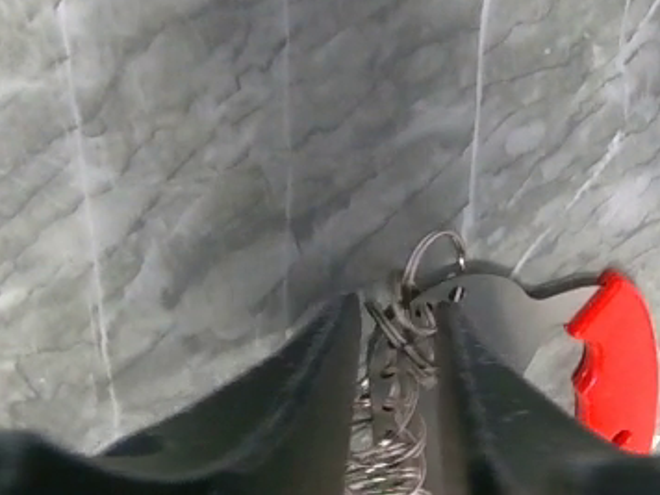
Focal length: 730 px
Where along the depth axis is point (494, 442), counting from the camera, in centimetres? 7.5 centimetres
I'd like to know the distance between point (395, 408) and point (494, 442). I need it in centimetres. 10.7 centimetres
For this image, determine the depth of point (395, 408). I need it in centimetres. 18.0 centimetres
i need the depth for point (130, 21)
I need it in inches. 4.6 inches
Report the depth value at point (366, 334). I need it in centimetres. 16.5 centimetres
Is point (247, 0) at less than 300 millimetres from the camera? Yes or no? yes
